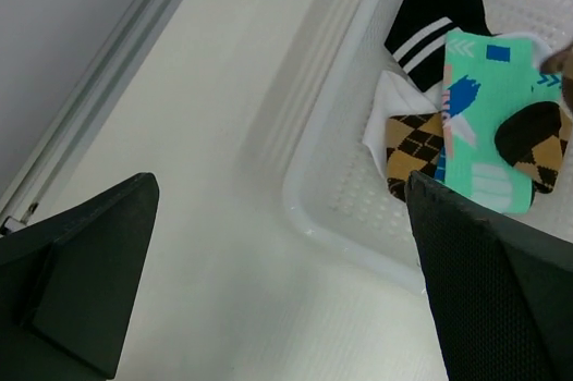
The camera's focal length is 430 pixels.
The fingertips would come level with the teal sock at [492, 81] after a forward move of two hundred twenty-eight millimetres.
Distance from the fingertips to the white perforated plastic basket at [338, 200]: two hundred ninety millimetres.
With respect to the fingers, the teal sock at [492, 81] is located on the right.
